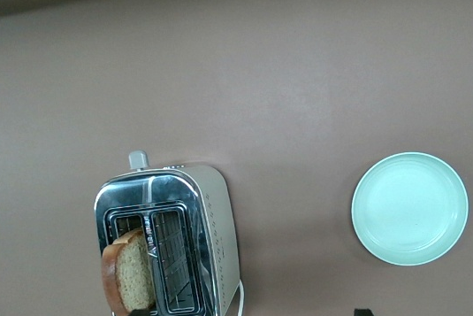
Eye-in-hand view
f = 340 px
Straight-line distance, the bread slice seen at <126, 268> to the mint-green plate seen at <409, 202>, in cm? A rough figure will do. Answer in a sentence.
The actual distance between the bread slice seen at <126, 268> and the mint-green plate seen at <409, 202> is close to 46 centimetres.
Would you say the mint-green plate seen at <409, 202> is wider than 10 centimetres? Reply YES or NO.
YES
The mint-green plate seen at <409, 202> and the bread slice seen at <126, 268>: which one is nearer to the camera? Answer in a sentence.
The mint-green plate seen at <409, 202> and the bread slice seen at <126, 268> differ in depth, and the closer of them is the bread slice.
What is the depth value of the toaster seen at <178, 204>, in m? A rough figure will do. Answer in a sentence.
From the viewpoint of this photo, the toaster seen at <178, 204> is 0.45 metres away.
